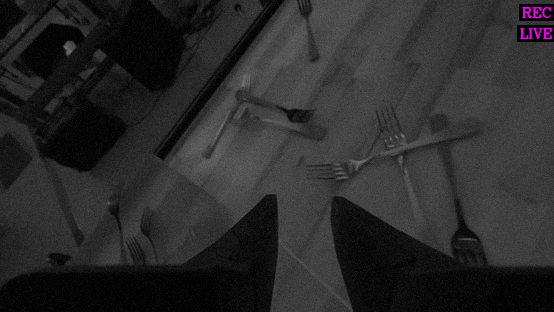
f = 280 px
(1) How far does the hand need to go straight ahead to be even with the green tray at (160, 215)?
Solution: 31.4 centimeters.
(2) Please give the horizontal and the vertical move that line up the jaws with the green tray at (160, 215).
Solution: Left by 21.3 centimeters; down by 19.7 centimeters.
